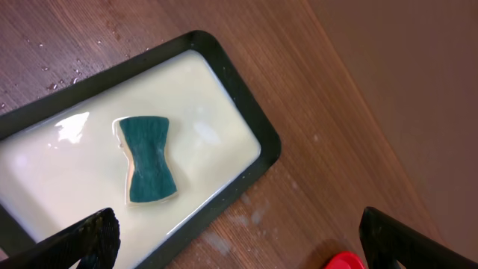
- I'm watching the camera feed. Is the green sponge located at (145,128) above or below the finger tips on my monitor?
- Above.
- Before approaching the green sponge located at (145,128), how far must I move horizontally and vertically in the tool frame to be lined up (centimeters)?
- Left: 9.6 centimeters; down: 3.0 centimeters.
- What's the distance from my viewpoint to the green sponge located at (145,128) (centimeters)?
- About 24.8 centimeters.
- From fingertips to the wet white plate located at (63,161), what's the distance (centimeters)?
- About 22.3 centimeters.
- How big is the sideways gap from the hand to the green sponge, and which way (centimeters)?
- Left: 9.6 centimeters.
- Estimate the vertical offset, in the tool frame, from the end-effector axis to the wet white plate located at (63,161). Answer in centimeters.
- Down: 5.5 centimeters.
